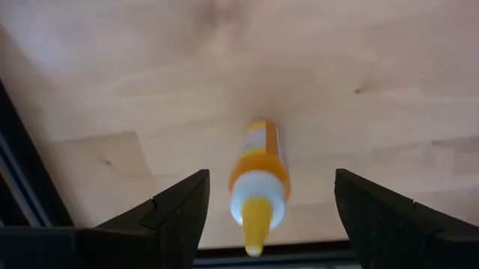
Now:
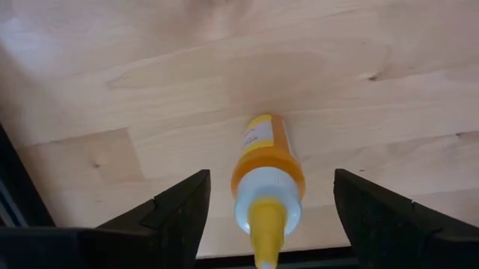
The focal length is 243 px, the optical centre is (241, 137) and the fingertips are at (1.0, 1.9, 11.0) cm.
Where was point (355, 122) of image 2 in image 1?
[341, 129]
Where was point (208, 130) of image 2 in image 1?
[209, 133]
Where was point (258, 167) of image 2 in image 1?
[251, 170]
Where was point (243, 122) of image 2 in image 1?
[241, 126]
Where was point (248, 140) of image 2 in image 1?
[244, 145]
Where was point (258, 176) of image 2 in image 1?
[250, 178]
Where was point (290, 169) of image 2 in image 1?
[278, 173]
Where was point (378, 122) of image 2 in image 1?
[362, 130]
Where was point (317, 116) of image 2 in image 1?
[308, 122]
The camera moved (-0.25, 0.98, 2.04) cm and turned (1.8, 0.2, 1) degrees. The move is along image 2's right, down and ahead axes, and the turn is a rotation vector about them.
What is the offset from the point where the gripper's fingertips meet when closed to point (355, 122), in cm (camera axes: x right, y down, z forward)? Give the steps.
Match in image 1: (341, 129)
Lens distortion: small
With the camera's turn undone = (341, 129) rotated by (-1.8, -0.2, -1) degrees = (340, 135)
Shift in x = 340 − 355 = -15 px
Pixels from centre = 340 − 241 = 99 px
Depth = (focal length × move right − pixels from centre × move ahead) ÷ shift = (243 × (-0.25) − 99 × 2.04) ÷ (-15) = (-60.75 − 201.96) ÷ (-15) = -262.71 ÷ (-15) = 17.5 cm
Right of the camera = (x − centre x) × depth ÷ focal length = (355 − 241) × 17.5 ÷ 243 = 8.2 cm
Down from the camera = (y − centre y) × depth ÷ focal length = (122 − 137) × 17.5 ÷ 243 = -1.1 cm
Offset = (right, down, depth) − fingertips = (8.2, -1.1, 17.5) − (1.0, 1.9, 11.0) = (7.2, -3.0, 6.5) cm
Between the fingers? no
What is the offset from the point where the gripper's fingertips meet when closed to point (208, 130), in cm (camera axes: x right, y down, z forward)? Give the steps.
Match in image 1: (209, 133)
Lens distortion: small, but the shift is too small to rely on once the turn is undone
Depth by eye ≈ 19.0 cm
Right of the camera = (x − centre x) × depth ÷ focal length = (208 − 241) × 19.0 ÷ 243 = -2.6 cm
Down from the camera = (y − centre y) × depth ÷ focal length = (130 − 137) × 19.0 ÷ 243 = -0.5 cm
Offset = (right, down, depth) − fingertips = (-2.6, -0.5, 19.0) − (1.0, 1.9, 11.0) = (-3.6, -2.4, 8.0) cm
Between the fingers? no
